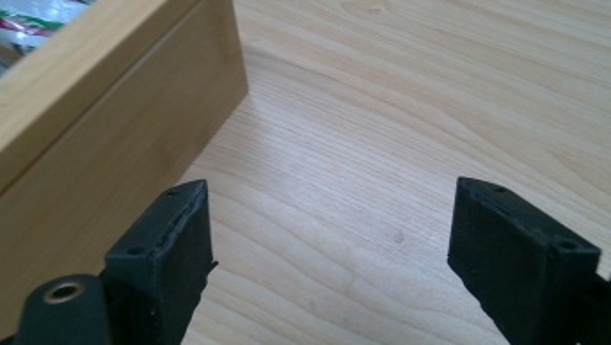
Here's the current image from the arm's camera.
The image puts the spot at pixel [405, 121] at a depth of 22.2 cm.
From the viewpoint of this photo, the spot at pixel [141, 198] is 18.0 cm away.
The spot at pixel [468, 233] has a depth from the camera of 9.0 cm.
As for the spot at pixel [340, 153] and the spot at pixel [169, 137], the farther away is the spot at pixel [340, 153].
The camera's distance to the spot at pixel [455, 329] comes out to 16.7 cm.
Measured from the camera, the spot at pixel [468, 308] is 17.1 cm away.
